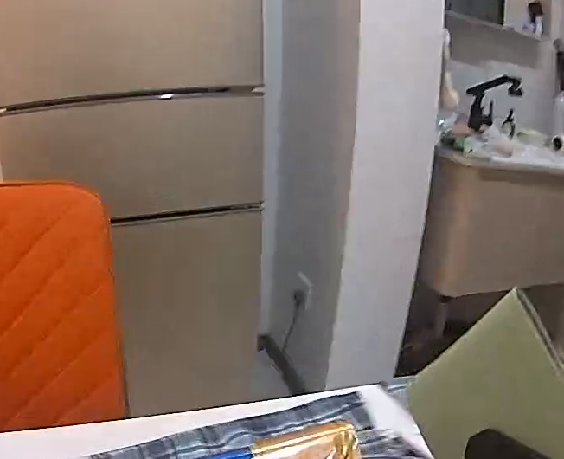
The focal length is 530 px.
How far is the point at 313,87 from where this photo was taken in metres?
1.411

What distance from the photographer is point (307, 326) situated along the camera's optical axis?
5.125 feet

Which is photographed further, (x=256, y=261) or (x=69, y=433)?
(x=256, y=261)

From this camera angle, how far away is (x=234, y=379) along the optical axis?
1.246 m

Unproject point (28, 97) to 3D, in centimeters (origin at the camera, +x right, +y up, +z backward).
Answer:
(-44.4, 25.9, -87.5)

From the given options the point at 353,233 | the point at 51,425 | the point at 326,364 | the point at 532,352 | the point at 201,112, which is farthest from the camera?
the point at 326,364

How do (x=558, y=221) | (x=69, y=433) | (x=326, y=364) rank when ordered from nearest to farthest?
(x=69, y=433)
(x=326, y=364)
(x=558, y=221)

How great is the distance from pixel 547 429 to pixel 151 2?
3.136 ft

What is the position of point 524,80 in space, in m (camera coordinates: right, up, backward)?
(0.969, 0.618, -1.905)

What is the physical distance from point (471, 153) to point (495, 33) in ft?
2.503

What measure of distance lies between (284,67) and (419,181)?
1.769ft

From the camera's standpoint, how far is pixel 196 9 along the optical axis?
943mm

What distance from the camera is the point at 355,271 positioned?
4.478ft

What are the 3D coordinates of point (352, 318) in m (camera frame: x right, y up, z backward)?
(0.193, -0.233, -1.418)

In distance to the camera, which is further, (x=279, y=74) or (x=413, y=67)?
(x=279, y=74)

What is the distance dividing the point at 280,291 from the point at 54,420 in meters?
1.194

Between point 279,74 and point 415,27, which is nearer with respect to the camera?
point 415,27

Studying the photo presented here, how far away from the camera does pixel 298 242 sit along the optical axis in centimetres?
158.6

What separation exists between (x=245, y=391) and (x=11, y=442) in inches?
35.73

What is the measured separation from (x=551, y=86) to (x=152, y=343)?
185.8cm

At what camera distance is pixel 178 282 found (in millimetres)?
1105

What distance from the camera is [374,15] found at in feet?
3.801

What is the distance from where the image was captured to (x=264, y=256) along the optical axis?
1769 millimetres
